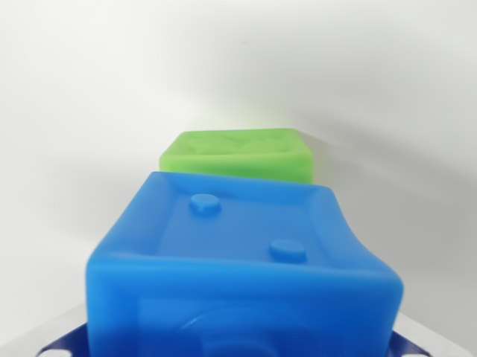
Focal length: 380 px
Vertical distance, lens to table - 18 centimeters
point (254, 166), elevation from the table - 5 centimeters
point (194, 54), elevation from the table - 0 centimeters
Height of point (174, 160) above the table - 5 centimeters
